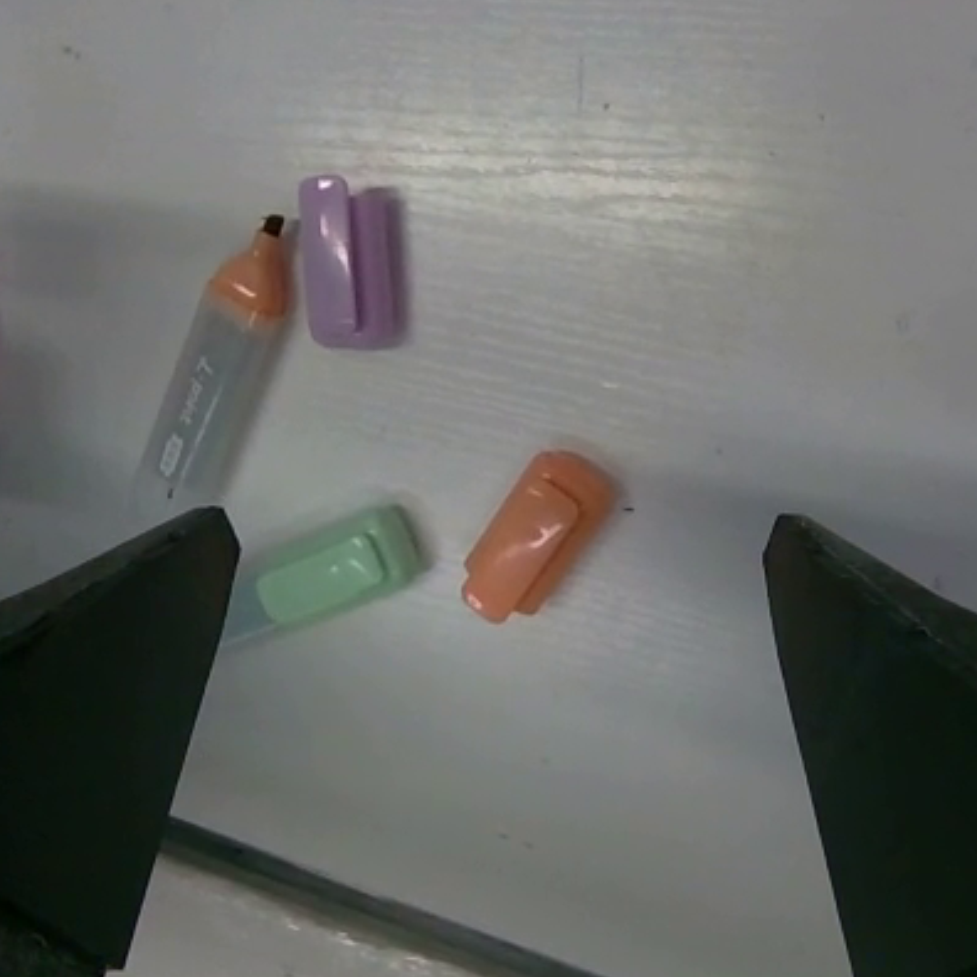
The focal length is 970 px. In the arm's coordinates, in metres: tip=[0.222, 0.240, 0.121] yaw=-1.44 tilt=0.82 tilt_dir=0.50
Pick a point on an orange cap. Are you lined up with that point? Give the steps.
Orange cap: pixel (536, 534)
Spot straight below the gripper: (659, 441)
Offset right in the image ~ -0.027 m
Offset up in the image ~ -0.023 m
Image right, in the arm's axes = (cos(yaw), sin(yaw)) = (cos(-1.44), sin(-1.44)) = (0.130, -0.991)
Image up, in the arm's axes = (-sin(yaw), cos(yaw)) = (0.991, 0.130)
Move = offset right * image right + offset up * image up = -0.027 * (0.130, -0.991) + (-0.023) * (0.991, 0.130) = (-0.026, 0.024) m
New position = tip + move = (0.222, 0.240) + (-0.026, 0.024) = (0.196, 0.264) m
Length of the move = sqrt((-0.026)**2 + 0.024**2) = 0.035 m
Lined up (within 0.02 m)? 0.035 >= 0.02, so no
